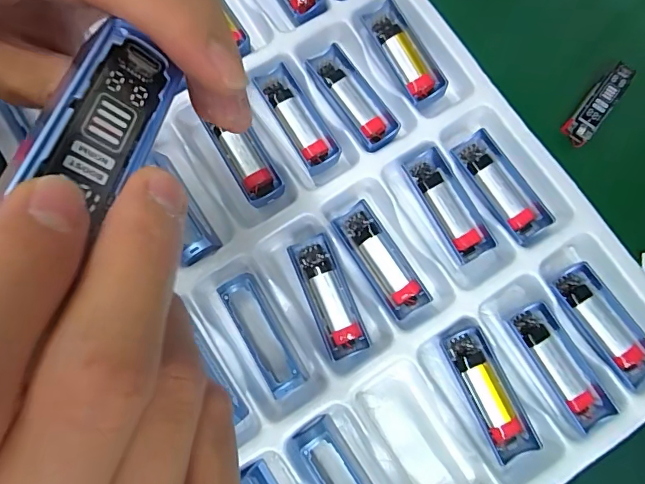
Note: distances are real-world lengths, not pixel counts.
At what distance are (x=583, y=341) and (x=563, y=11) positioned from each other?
2.644ft

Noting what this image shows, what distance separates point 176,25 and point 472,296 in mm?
239

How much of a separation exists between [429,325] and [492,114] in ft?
0.515

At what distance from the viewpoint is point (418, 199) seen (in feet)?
1.017

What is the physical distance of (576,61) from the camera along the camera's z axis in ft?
2.981

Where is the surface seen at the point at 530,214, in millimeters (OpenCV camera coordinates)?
(141, -19, 304)

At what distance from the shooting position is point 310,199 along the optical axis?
30.5 centimetres

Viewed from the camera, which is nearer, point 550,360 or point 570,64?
point 550,360

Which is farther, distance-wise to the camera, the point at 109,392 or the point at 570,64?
the point at 570,64

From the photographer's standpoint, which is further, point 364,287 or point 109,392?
point 364,287

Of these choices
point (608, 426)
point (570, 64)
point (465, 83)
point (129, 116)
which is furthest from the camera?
point (570, 64)

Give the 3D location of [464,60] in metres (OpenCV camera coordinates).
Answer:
(0.104, -0.133, 0.329)

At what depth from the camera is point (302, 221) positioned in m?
0.309

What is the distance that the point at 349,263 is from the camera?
0.988ft

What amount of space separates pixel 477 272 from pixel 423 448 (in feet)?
0.398

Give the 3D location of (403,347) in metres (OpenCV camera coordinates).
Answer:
(0.051, 0.067, 0.284)

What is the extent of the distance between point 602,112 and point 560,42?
701mm

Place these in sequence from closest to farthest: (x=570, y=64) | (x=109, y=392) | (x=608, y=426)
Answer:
(x=109, y=392) < (x=608, y=426) < (x=570, y=64)

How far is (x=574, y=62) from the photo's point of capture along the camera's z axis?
911 millimetres

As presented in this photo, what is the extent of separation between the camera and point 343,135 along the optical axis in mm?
317

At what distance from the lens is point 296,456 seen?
0.275 meters

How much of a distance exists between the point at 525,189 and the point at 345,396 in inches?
7.15

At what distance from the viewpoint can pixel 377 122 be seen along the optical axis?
31.6 centimetres
